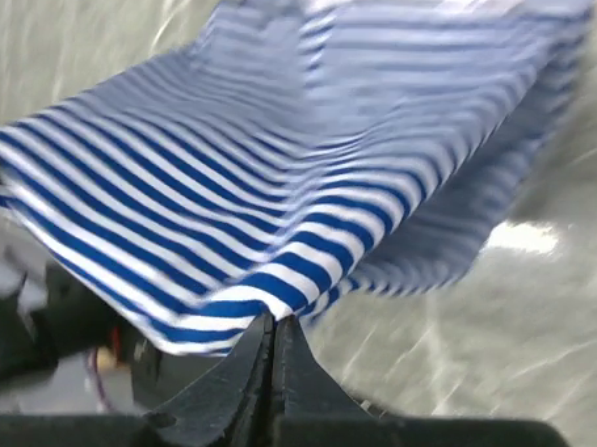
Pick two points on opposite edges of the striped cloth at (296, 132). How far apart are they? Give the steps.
Real span ~ 25.0 cm
Endpoints: (20, 217), (581, 45)
Apparent span = sqrt((581 - 20)**2 + (217 - 45)**2) = 587 px
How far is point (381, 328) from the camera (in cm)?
32.0
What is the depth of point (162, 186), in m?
0.221
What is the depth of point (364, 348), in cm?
33.2
